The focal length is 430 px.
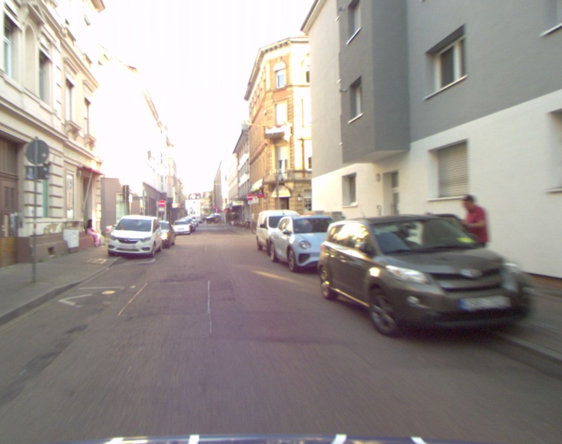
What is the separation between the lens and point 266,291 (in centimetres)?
960

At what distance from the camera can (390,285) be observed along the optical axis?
18.5ft

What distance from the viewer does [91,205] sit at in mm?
21310

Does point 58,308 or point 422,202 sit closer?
point 58,308

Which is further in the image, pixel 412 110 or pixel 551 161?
pixel 412 110

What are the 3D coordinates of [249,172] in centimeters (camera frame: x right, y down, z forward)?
(-462, -660, 5757)

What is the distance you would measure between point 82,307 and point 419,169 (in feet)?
31.8

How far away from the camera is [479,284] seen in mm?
5475

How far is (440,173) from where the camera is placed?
12.5 meters

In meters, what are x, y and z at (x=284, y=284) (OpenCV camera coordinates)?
(0.00, 1.50, 10.60)

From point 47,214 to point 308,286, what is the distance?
10.3 m

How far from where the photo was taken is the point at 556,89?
8442 millimetres

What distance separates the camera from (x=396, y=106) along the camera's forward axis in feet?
43.7

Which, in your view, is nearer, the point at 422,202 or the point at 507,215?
the point at 507,215

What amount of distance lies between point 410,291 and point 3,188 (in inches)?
452

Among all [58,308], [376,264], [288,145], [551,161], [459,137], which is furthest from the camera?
[288,145]

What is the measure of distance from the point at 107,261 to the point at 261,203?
106 ft

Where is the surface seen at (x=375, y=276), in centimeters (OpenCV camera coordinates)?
(118, 72, 608)

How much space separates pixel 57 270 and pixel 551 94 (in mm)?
12541

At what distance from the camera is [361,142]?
14346mm

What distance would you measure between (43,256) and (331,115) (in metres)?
14.0

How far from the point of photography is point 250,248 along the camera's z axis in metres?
22.1

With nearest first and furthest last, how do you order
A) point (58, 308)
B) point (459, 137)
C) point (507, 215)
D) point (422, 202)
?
point (58, 308) → point (507, 215) → point (459, 137) → point (422, 202)
